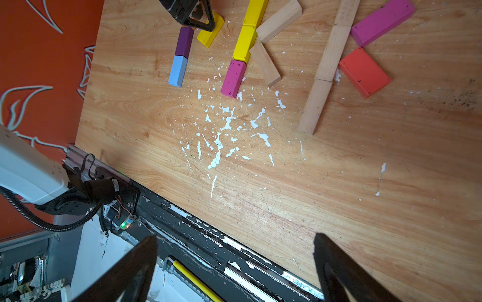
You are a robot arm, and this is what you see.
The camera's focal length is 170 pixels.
When the wrist drifts right in the image from above the light blue block seen at (178,70), is it going toward or away from the red block seen at (360,68)?
A. away from
B. toward
B
Which direction, right or left, is a sideways-moving arm going if it passes over the red block seen at (360,68) before the magenta block seen at (236,69)?
A. right
B. left
B
